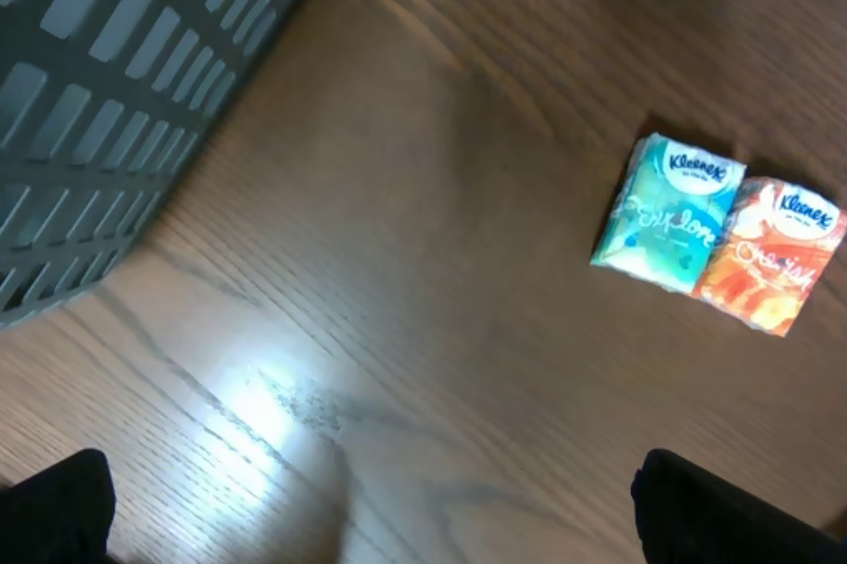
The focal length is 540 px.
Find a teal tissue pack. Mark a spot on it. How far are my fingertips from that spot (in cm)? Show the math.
Where the fingertips would meet: at (362, 483), depth: about 9.5 cm
Teal tissue pack: at (661, 235), depth: about 28.4 cm
Forward = object depth - fingertip depth = 28.4 - 9.5 = 18.9 cm
Right of the fingertips: about 15.6 cm
Down from the fingertips: about -6.4 cm
Total distance = sqrt(forward^2 + right^2 + down^2) = sqrt(18.9^2 + 15.6^2 + (-6.4)^2) = 25.3 cm
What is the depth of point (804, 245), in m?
0.280
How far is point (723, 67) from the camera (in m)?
0.302
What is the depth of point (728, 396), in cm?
32.0
